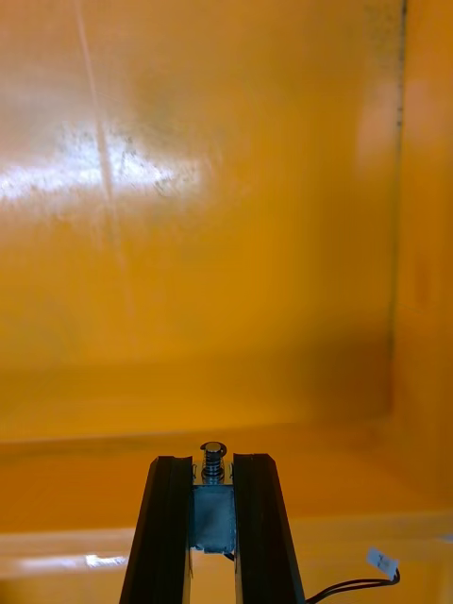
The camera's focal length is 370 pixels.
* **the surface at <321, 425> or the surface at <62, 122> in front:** the surface at <62, 122>
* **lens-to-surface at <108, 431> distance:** 0.243 metres
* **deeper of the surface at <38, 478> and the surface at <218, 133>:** the surface at <38, 478>
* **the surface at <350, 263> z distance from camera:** 0.205 metres
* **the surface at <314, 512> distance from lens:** 0.180 metres
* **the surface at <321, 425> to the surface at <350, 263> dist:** 0.105 metres
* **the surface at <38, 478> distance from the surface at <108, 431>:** 0.047 metres
